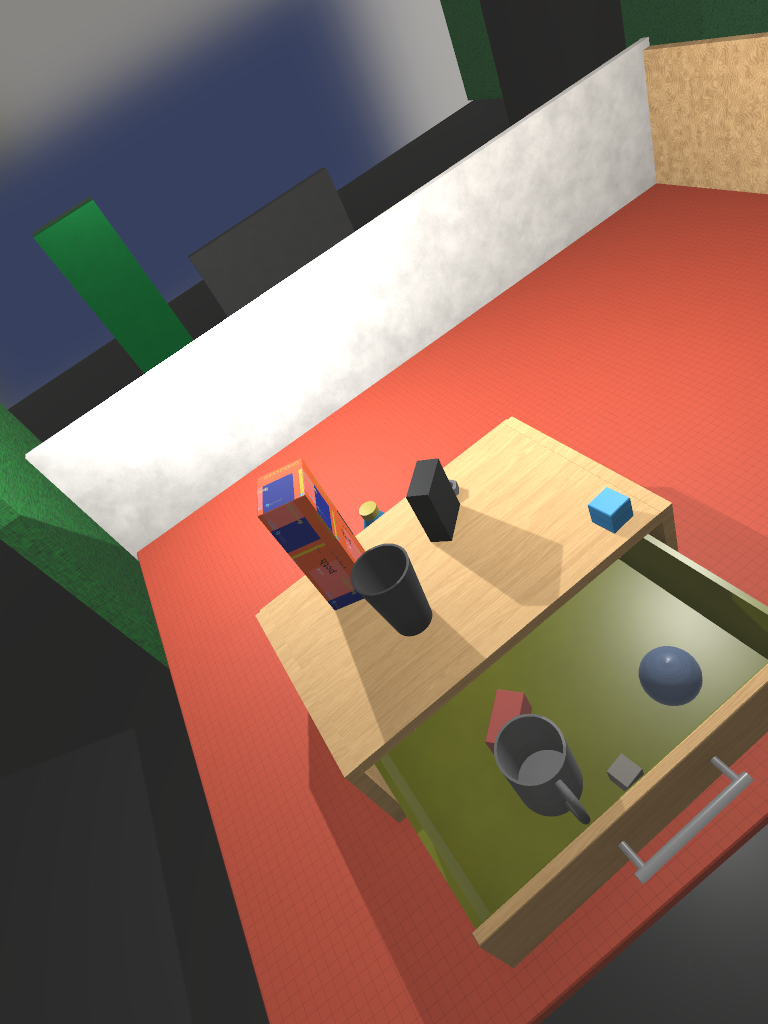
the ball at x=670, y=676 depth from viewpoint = 67.1 centimeters.
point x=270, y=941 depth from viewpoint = 73.7 centimeters.
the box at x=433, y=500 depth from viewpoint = 78.3 centimeters.
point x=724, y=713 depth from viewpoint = 57.5 centimeters.
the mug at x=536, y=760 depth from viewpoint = 72.7 centimeters.
